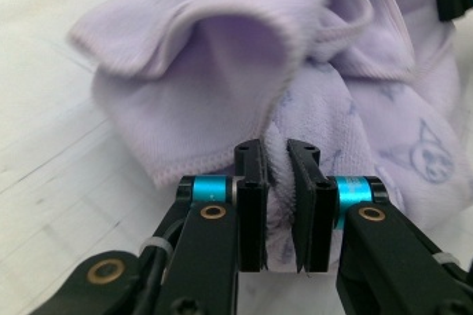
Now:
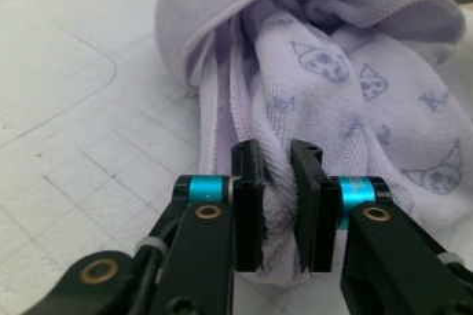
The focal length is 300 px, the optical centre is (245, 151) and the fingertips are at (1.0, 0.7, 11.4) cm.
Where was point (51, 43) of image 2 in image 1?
[53, 71]
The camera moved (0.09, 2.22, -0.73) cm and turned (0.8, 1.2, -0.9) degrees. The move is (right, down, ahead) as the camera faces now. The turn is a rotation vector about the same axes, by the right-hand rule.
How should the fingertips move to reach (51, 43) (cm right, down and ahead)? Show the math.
Match in image 1: (53, 71)
Lens distortion: small
With the camera's turn undone = (53, 71) rotated by (-0.8, -1.2, 0.9) degrees = (46, 71)
Disparity in y = 71 - 43 = 28 px
Pixels from centre = 71 - 151 = -80 px
Depth = (focal length * move down - pixels from centre * move ahead) / disparity = (300 * 2.22 - (-80) * (-0.73)) / 28 = (666 - 58.4) / 28 = 607.6 / 28 = 21.7 cm
Right of the camera ≈ -14.2 cm
Down from the camera ≈ -7.9 cm
From the fingertips = (right, down, depth) - fingertips = (-14.2, -7.9, 21.7) - (1.0, 0.7, 11.4) = (-15.2, -8.6, 10.3) cm
Between the fingers? no
